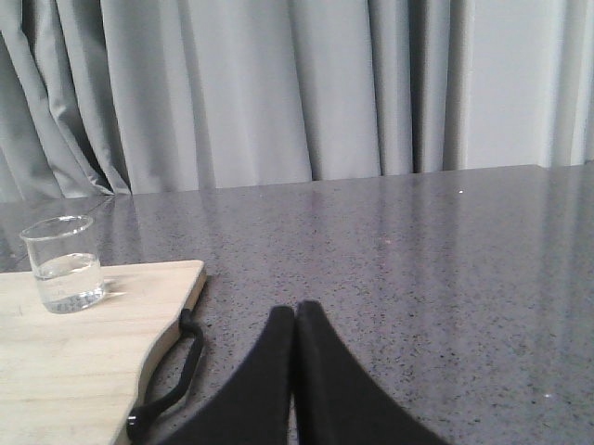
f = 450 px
(1) Let me know the depth of the point at <212, 178>.
Solution: Maybe 756 mm.
(2) Which one is farther, camera-wise: the point at <135, 396> or the point at <298, 158>?
Solution: the point at <298, 158>
(3) Please verify whether the lens is less than 2000 mm from the point at <267, 129>. Answer yes or no.
Solution: yes
(4) Say how far the point at <298, 158> is from the point at <422, 97>.
Solution: About 211 mm apart.
(5) What's the distance to the point at <571, 154> from the camera position?
Solution: 699 mm, roughly.
(6) Say the depth of the point at <513, 142>.
Solution: 710 mm or so.
